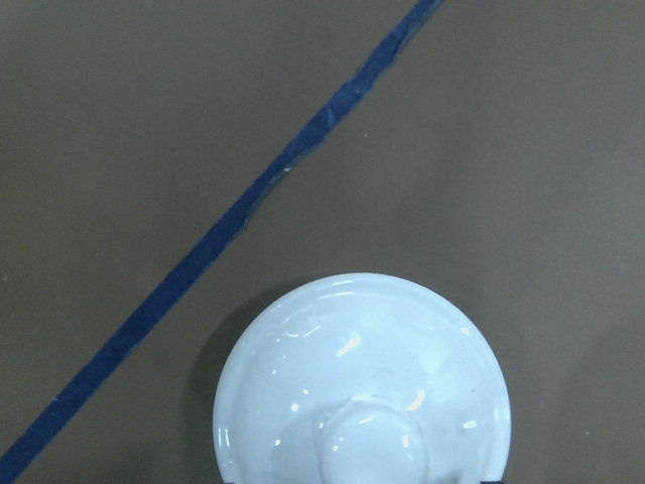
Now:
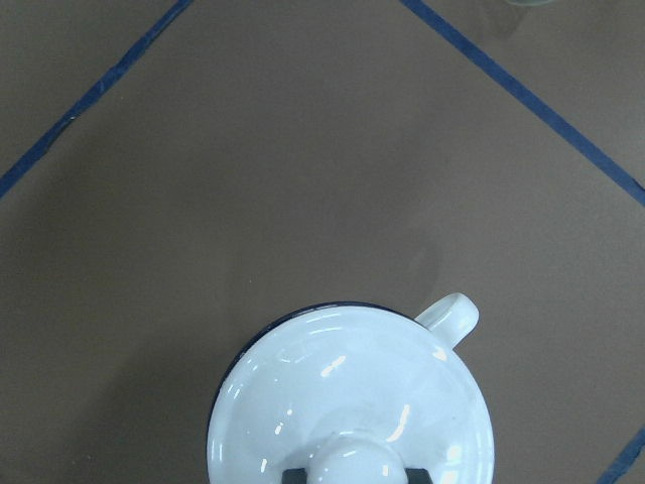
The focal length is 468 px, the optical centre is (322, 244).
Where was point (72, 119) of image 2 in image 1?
[285, 172]
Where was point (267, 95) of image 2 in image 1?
[600, 130]
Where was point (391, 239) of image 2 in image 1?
out of view
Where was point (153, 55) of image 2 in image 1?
[410, 63]
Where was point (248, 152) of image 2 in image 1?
[575, 224]
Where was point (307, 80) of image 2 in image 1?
out of view
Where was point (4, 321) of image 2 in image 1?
out of view
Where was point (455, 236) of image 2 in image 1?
out of view
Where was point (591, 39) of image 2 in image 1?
out of view
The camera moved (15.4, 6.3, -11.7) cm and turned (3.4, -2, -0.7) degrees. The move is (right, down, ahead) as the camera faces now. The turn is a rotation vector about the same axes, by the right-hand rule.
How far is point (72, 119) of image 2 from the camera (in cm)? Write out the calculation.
Same point in image 1: (285, 172)
Lens distortion: small
With the camera's turn undone = (285, 172) rotated by (-3.4, 2, 0.7) degrees = (302, 200)
Shift in x = 302 − 72 = 230 px
Pixels from centre = 302 − 322 = -20 px
Depth = (focal length × move right − pixels from centre × move ahead) / shift = (468 × 15.4 − (-20) × (-11.7)) / 230 = (7207.2 − 234) / 230 = 6973.2 / 230 = 30.3 cm
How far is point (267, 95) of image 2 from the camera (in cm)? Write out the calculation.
Same point in image 1: (600, 130)
Lens distortion: small
With the camera's turn undone = (600, 130) rotated by (-3.4, 2, 0.7) degrees = (620, 160)
Shift in x = 620 − 267 = 353 px
Pixels from centre = 620 − 322 = 298 px
Depth = (focal length × move right − pixels from centre × move ahead) / shift = (468 × 15.4 − 298 × (-11.7)) / 353 = (7207.2 − (-3486.6)) / 353 = 10693.8 / 353 = 30.3 cm
